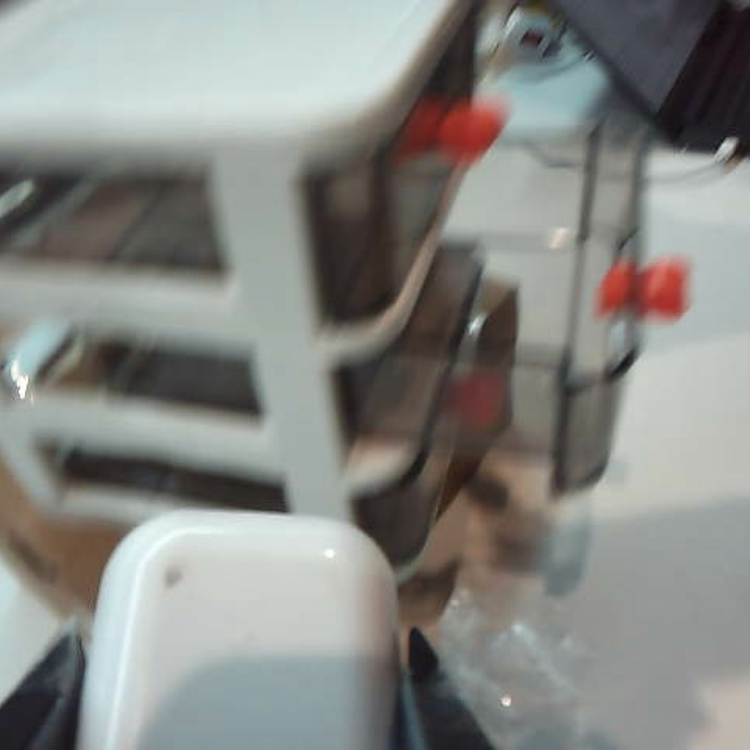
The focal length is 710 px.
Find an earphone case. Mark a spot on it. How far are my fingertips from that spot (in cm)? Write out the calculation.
Where the fingertips would meet: at (242, 661), depth ≈ 9.5 cm
Earphone case: at (242, 639), depth ≈ 8.8 cm
Forward = object depth - fingertip depth = 8.8 - 9.5 = -0.7 cm
Right of the fingertips ≈ 0.1 cm
Down from the fingertips ≈ -0.5 cm
Straight-line distance = √(forward² + right² + down²) = √((-0.7)² + 0.1² + (-0.5)²) = 0.9 cm
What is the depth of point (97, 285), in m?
0.200
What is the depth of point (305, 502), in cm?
22.5
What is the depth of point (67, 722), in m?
0.085
